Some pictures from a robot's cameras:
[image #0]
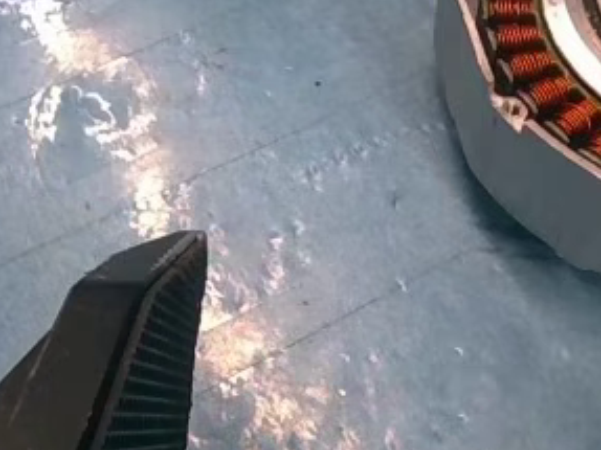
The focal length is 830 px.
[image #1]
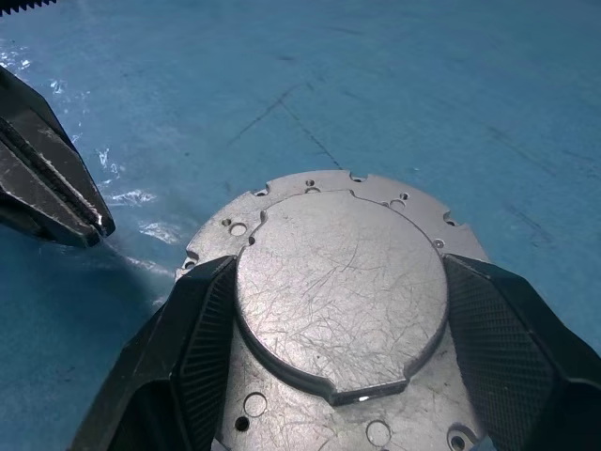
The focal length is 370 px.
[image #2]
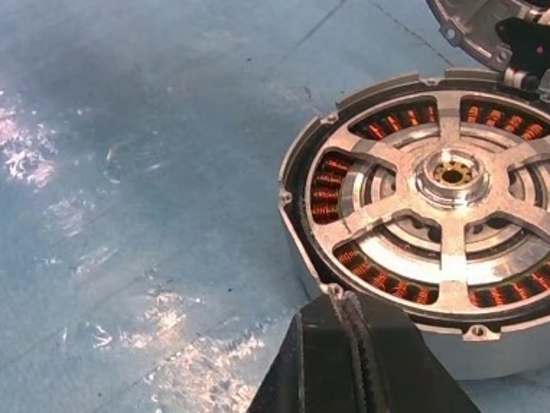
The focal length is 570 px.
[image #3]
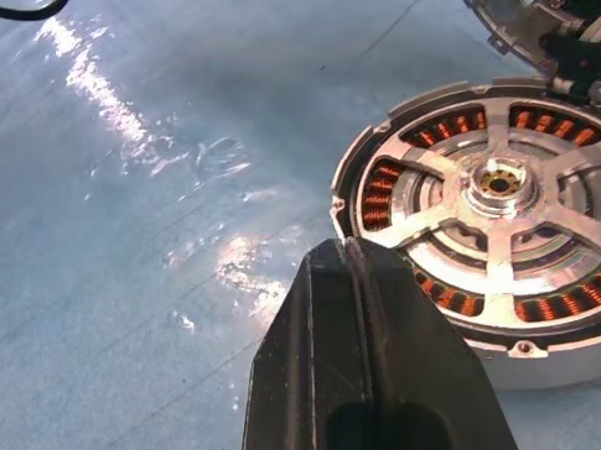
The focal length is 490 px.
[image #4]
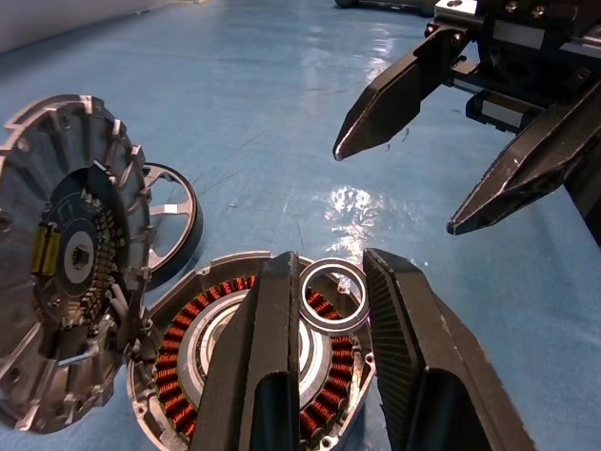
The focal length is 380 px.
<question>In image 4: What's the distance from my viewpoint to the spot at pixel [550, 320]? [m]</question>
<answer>0.190</answer>
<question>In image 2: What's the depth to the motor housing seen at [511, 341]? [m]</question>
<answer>0.130</answer>
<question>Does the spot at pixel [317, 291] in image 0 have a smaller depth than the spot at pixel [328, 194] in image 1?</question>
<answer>Nope.</answer>
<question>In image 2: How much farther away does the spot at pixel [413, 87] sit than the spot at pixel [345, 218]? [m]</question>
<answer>0.026</answer>
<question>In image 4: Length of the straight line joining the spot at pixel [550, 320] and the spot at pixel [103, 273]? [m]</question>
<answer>0.207</answer>
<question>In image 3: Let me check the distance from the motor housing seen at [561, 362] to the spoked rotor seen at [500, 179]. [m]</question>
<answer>0.050</answer>
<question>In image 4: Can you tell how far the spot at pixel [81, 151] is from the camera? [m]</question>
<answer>0.107</answer>
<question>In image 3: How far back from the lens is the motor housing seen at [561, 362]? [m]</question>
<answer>0.114</answer>
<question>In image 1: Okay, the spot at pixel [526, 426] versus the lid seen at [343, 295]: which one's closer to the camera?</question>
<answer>spot at pixel [526, 426]</answer>
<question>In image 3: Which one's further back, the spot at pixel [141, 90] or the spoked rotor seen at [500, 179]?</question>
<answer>spot at pixel [141, 90]</answer>
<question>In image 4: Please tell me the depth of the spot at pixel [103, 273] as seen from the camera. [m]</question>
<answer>0.127</answer>
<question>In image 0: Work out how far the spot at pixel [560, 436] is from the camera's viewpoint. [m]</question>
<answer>0.133</answer>
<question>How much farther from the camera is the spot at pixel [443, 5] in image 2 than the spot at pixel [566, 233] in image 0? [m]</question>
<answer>0.040</answer>
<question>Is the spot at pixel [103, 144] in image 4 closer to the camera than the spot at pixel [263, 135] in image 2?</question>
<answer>Yep.</answer>
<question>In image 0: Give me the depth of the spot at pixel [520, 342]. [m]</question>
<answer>0.141</answer>
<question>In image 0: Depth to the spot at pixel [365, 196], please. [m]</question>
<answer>0.154</answer>
